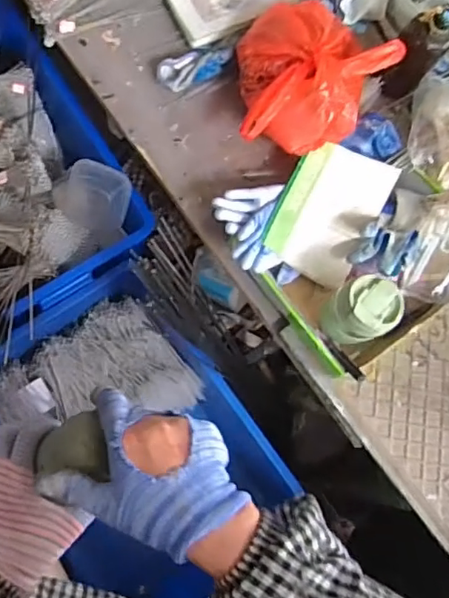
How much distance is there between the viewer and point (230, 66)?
90.6 centimetres

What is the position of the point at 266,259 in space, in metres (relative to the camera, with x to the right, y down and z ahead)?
(0.053, -0.053, 0.811)

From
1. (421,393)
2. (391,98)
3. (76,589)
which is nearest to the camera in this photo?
(76,589)

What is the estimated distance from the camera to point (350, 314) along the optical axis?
738mm

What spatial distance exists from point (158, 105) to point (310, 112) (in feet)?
0.793

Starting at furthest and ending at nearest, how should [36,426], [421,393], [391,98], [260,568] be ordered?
1. [391,98]
2. [421,393]
3. [36,426]
4. [260,568]

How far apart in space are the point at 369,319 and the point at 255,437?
0.388m

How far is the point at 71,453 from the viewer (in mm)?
409

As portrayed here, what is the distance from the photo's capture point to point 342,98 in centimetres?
81.9

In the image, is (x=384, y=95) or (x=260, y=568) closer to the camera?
(x=260, y=568)

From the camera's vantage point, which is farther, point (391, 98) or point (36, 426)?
point (391, 98)

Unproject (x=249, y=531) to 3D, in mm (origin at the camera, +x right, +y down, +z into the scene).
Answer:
(15, 160, 380)

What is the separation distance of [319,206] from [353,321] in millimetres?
201

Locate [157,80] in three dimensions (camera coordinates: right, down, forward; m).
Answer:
(-0.112, -0.342, 0.897)

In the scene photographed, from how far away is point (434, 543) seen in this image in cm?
82.5

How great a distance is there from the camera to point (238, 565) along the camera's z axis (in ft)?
1.206

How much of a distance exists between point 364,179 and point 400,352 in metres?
0.259

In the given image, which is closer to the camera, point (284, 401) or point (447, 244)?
point (447, 244)

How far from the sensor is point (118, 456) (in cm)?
38.8

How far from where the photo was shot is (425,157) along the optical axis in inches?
35.13

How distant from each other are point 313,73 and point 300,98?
3.5 cm

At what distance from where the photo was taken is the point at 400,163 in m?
0.895

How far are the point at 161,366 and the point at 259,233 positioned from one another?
382 mm
